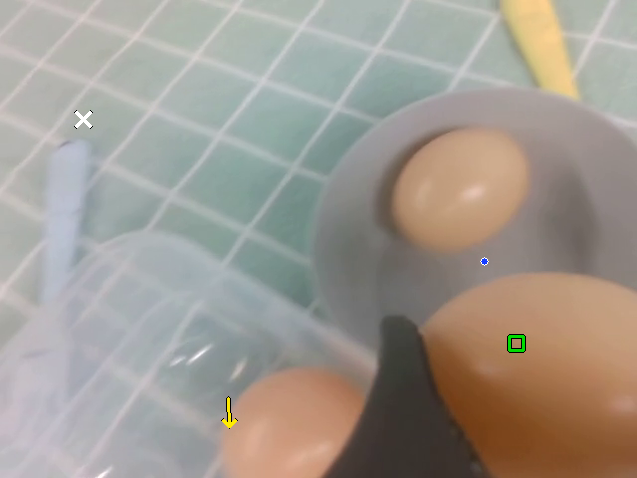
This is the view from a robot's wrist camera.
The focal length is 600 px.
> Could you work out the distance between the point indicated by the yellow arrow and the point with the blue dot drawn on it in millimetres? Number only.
108
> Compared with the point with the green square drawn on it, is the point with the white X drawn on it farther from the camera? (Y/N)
Y
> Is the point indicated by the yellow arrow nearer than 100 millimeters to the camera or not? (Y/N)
N
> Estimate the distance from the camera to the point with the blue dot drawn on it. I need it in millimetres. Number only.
223
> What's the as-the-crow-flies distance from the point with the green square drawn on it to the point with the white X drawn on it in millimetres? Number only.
263
